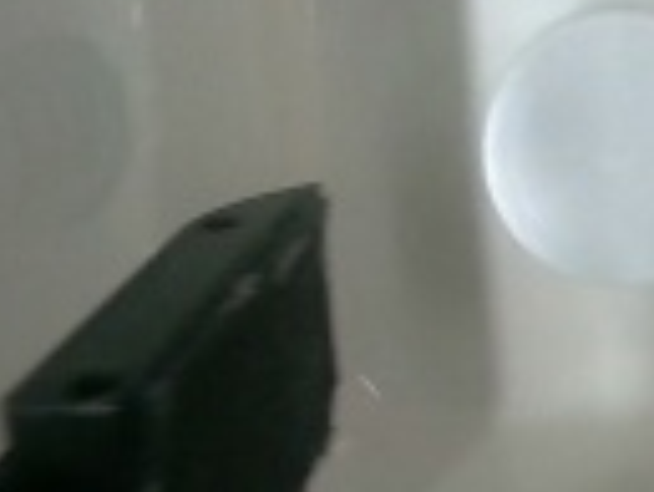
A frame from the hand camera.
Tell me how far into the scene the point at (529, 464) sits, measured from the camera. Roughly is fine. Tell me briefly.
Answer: 9 inches, roughly.
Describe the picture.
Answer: A blurry close-up shows a dark, angular gripper finger at the lower left, with a pale, shiny round object at the right edge against a greyish background.
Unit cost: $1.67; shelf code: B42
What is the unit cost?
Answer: The unit cost is $1.67.
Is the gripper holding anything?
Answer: No, the gripper doesn't appear to be holding or touching anything.
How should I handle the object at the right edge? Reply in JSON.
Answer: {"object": "pale round object", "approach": "centre it in view first", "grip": "gently, on opposite sides of the rim", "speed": "slow"}
